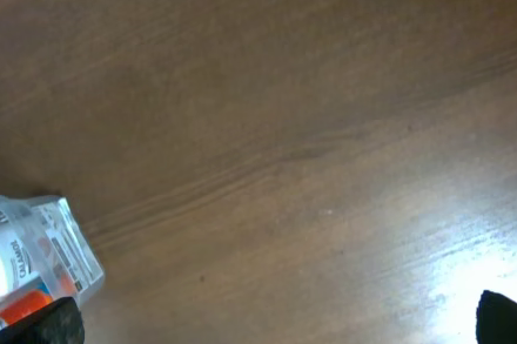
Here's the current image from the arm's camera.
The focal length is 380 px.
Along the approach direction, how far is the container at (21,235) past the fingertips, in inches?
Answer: Looks like 8.0 inches.
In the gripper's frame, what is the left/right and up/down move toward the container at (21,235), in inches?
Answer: Go 8.3 inches to the left and 4.2 inches down.
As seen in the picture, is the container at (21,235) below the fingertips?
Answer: No.
